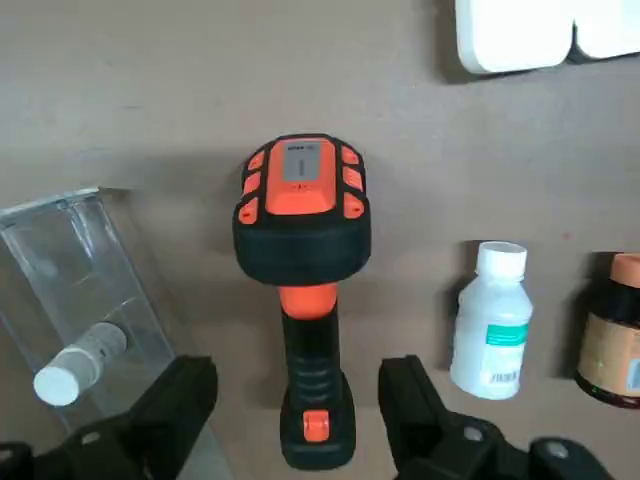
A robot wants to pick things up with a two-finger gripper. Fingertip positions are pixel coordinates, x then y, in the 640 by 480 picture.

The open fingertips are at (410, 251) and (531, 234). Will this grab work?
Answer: No

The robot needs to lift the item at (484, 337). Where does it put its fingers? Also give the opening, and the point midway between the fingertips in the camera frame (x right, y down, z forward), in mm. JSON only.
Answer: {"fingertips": [[427, 316], [534, 322]], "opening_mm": 76, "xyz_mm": [111, 53, 271]}

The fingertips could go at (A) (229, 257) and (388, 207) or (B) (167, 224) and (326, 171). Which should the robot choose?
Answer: A

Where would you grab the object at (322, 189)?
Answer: [[214, 223], [391, 223]]

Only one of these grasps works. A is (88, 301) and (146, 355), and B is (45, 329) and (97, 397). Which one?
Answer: B

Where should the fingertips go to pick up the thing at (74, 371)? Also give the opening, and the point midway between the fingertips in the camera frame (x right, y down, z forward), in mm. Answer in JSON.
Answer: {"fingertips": [[54, 334], [115, 384]], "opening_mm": 51, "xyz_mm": [-160, 78, 258]}

